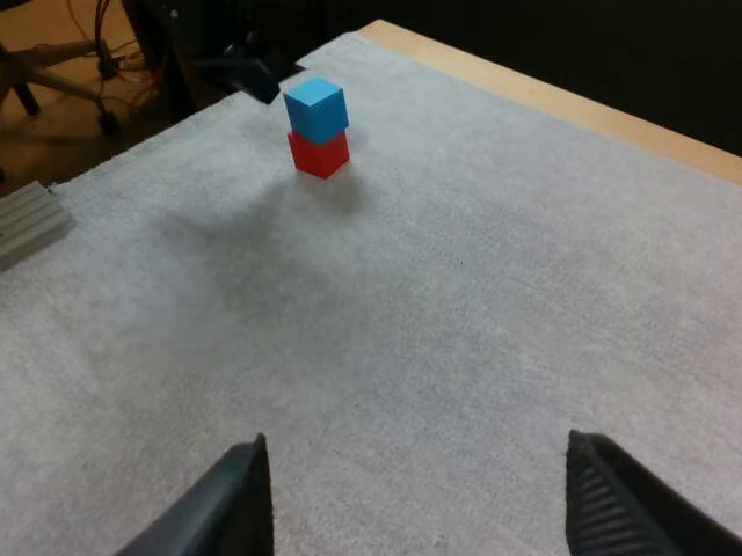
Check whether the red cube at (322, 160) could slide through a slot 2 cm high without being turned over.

nope

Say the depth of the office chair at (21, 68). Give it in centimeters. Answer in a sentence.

From the viewpoint of this photo, the office chair at (21, 68) is 211.5 cm away.

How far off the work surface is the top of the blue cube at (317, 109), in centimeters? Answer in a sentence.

The top of the blue cube at (317, 109) is 7.9 cm above the work surface.

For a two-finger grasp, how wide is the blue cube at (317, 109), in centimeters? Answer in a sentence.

From the image, the width of the blue cube at (317, 109) is estimated at 5.1 cm.

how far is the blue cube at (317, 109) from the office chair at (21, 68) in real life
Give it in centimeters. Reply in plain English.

Straight-line distance, the office chair at (21, 68) to the blue cube at (317, 109): 186.9 cm.

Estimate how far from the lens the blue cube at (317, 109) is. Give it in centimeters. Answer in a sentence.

The blue cube at (317, 109) has a depth from the camera of 62.3 cm.

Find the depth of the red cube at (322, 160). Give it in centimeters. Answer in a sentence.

The red cube at (322, 160) lies at roughly 65.9 cm from the camera.

